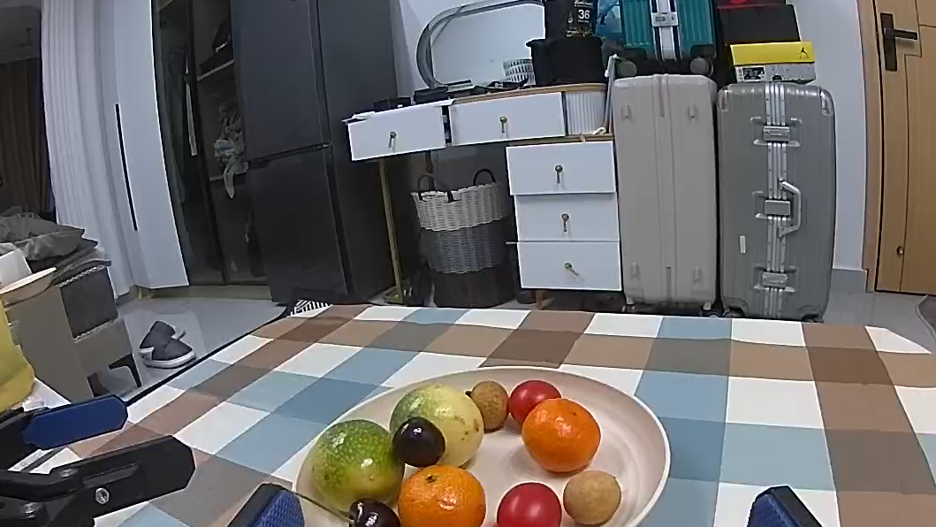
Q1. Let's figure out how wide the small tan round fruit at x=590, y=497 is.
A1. 1.2 inches

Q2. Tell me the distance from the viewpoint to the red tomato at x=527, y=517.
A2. 9.7 inches

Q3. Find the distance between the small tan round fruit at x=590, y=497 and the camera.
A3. 10.4 inches

